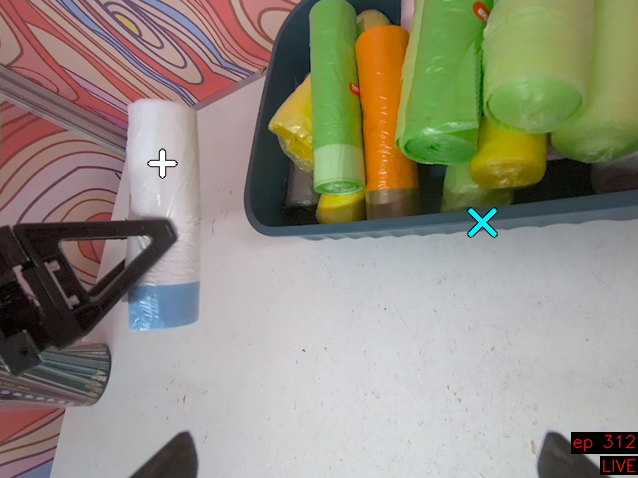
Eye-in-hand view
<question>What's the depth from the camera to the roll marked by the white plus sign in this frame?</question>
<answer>252 millimetres</answer>
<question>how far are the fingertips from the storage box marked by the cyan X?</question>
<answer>160 millimetres</answer>
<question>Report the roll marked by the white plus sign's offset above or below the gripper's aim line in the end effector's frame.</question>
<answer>up by 23 millimetres</answer>
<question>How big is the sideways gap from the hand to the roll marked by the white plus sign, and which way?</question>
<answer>left by 143 millimetres</answer>
